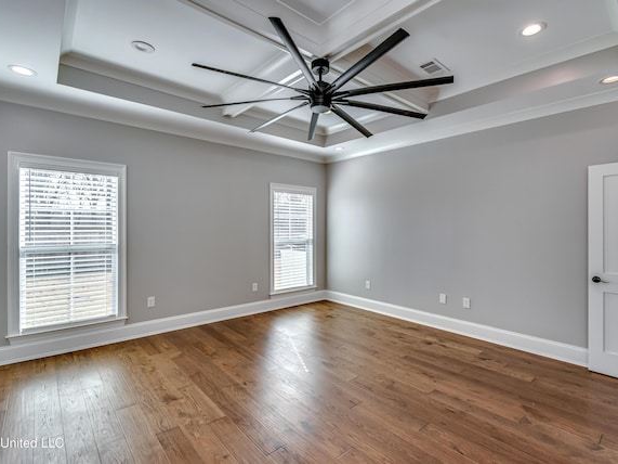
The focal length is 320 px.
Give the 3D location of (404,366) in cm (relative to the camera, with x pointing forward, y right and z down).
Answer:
(318, 97, 136)

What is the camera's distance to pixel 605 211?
3.00 m

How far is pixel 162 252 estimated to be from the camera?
423cm

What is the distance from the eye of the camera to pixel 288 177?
5.54 m

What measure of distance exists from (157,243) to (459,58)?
4.03 m

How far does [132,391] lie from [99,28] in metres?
2.99

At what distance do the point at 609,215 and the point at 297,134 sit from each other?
3.81 meters

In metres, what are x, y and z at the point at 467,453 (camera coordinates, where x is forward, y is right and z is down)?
(1.95, 0.99, 1.38)

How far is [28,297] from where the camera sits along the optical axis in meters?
3.32

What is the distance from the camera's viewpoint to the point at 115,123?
383cm

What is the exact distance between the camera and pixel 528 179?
3561 mm

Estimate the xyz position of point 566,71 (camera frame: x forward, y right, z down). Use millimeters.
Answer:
(2822, 2341, -1459)

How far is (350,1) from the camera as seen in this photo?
227 centimetres

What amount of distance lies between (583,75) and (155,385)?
15.2ft

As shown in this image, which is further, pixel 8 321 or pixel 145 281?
pixel 145 281

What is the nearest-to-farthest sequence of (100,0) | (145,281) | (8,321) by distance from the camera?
(100,0) → (8,321) → (145,281)

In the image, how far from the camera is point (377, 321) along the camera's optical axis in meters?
4.70

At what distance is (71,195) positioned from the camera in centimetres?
356

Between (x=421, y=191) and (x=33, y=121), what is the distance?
187 inches

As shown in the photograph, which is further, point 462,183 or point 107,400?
point 462,183

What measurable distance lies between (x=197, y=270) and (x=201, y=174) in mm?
1378

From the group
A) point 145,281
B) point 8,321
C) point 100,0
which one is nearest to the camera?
point 100,0

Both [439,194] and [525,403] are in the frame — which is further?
[439,194]
